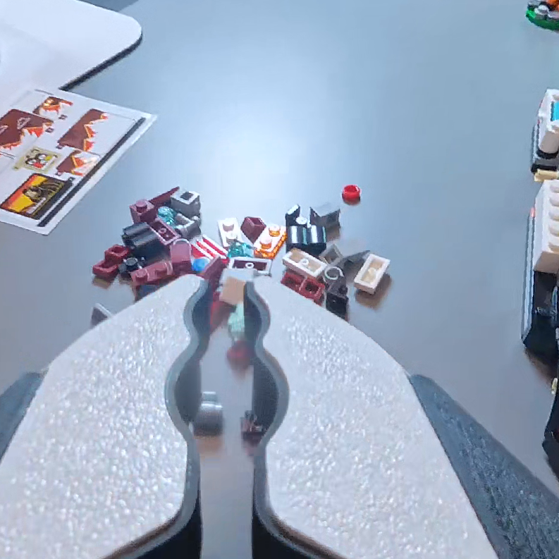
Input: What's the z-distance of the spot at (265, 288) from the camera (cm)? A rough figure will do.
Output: 12
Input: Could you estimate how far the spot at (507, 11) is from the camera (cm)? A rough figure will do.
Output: 37
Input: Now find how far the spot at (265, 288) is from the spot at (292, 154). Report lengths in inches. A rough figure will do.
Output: 7
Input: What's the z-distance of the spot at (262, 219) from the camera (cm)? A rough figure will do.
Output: 25
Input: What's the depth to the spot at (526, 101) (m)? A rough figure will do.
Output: 0.30
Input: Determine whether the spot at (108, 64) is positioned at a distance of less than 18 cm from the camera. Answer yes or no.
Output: no
